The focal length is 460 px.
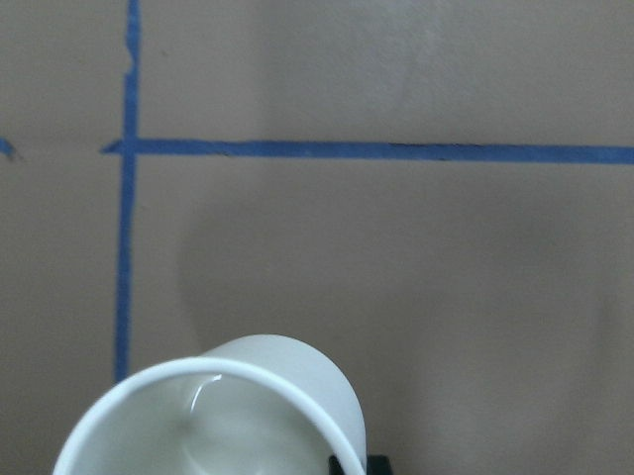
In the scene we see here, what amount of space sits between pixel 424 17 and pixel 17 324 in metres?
0.327

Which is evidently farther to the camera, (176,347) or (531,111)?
(176,347)

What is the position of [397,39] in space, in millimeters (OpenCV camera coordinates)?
(49, -120, 277)

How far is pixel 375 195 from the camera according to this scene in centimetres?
27.9

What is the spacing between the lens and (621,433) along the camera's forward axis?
0.869 feet

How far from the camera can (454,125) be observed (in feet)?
0.898

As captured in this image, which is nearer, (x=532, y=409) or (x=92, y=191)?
(x=532, y=409)

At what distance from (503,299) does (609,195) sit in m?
0.085

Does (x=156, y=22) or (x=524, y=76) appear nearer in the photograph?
(x=524, y=76)

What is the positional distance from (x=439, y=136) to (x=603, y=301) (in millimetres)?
136

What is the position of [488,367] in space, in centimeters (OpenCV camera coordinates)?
(10.2, 7.9, 27.2)

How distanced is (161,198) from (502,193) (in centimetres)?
21.0

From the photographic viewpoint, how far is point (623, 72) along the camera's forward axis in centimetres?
26.4

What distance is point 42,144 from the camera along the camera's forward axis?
0.984ft

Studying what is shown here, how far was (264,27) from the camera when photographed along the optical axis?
0.286 m

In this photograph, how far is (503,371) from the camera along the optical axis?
0.891 feet

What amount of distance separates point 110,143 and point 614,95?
12.15 inches

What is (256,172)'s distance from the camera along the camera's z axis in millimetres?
286

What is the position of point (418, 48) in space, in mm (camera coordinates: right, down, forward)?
(61, -113, 276)

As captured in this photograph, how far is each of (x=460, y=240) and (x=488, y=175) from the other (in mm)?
42

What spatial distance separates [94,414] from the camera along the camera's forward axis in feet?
0.535
